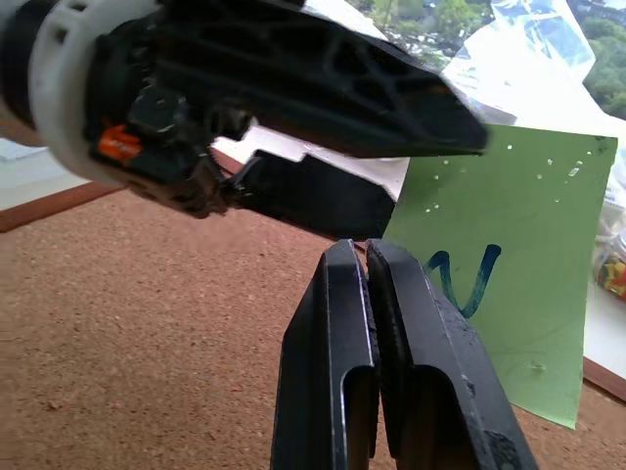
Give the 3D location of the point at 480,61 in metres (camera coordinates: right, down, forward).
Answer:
(0.155, -0.156, 0.340)

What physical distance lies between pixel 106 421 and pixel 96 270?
0.295ft

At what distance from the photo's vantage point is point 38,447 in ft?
0.461

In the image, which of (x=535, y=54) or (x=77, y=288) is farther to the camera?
(x=535, y=54)

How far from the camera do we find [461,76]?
0.338 meters

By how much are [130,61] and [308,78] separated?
1.95 inches

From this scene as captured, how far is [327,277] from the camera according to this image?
0.263 ft

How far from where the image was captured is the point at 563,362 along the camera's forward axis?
0.091 meters

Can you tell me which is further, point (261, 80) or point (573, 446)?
point (573, 446)

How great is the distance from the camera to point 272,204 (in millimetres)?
140

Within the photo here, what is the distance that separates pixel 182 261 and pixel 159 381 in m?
0.080

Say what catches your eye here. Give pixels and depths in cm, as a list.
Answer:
- green note [518, 284]: 10.0 cm

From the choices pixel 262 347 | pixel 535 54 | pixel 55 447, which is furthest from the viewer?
pixel 535 54

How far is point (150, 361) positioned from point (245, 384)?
0.149ft

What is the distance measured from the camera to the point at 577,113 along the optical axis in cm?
30.5

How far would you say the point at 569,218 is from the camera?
9.8 cm

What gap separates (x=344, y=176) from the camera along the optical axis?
0.452ft

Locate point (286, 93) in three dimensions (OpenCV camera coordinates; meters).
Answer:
(-0.005, -0.034, 0.093)
